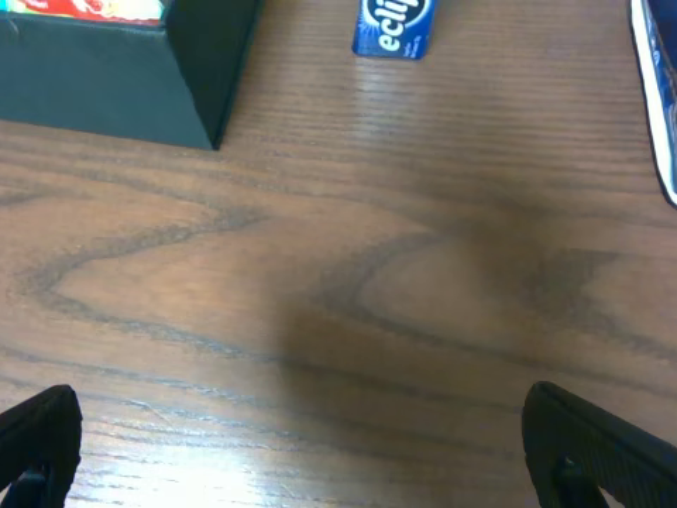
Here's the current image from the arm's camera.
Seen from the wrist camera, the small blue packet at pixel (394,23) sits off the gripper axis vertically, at eighty-one millimetres up.
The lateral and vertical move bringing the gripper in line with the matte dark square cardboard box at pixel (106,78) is eighty millimetres to the left and fifty-eight millimetres up.
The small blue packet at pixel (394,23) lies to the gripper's right.
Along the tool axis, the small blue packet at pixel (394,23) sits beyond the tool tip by one hundred seventy-nine millimetres.
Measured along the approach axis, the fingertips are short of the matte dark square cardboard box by one hundred thirty-one millimetres.
